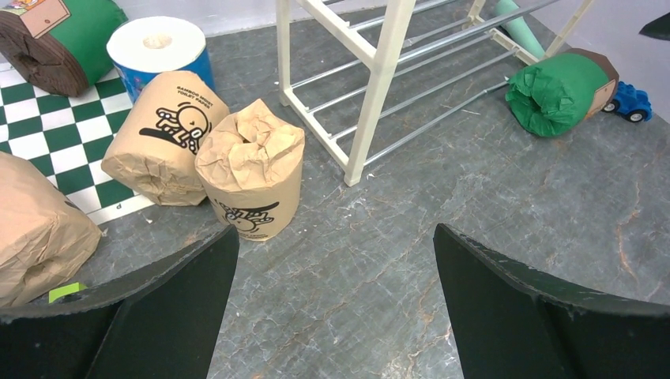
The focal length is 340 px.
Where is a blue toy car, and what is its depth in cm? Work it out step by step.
Position in the image: (631, 104)
Edges: (625, 118), (636, 90)
Size in the image = sqrt((636 - 625)^2 + (118 - 90)^2) = 30 px
Actual size: about 5.1 cm
Depth = focal length * actual size / size in the image = 340 * 5.1 / 30 = 57.8 cm
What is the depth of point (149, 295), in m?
0.079
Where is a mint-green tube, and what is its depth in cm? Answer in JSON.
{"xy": [520, 31], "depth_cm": 67.4}
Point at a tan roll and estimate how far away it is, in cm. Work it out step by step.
Position in the image: (178, 110)
Edges: (143, 194), (207, 87)
Size in the image = sqrt((207 - 143)^2 + (194 - 87)^2) = 125 px
Actual size: about 14.1 cm
Depth = focal length * actual size / size in the image = 340 * 14.1 / 125 = 38.4 cm
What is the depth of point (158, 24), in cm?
43.7
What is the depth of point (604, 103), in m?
0.521
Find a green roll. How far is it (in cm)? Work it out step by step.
Position in the image: (552, 99)
Edges: (543, 60), (582, 118)
Size in the image = sqrt((582 - 543)^2 + (118 - 60)^2) = 70 px
Actual size: about 10.3 cm
Depth = focal length * actual size / size in the image = 340 * 10.3 / 70 = 50.0 cm
